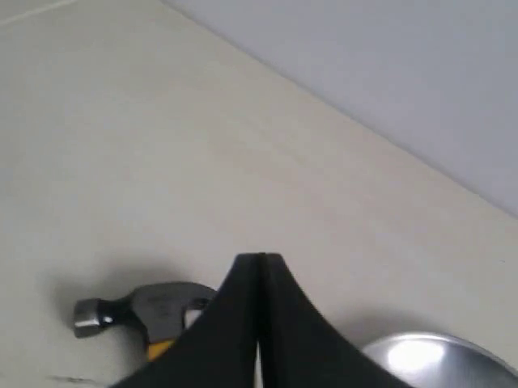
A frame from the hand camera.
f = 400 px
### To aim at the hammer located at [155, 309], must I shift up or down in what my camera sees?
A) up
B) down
B) down

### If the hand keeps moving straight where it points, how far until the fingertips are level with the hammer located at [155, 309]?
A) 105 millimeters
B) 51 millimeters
A) 105 millimeters

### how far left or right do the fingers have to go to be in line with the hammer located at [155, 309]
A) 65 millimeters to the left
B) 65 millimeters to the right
A) 65 millimeters to the left

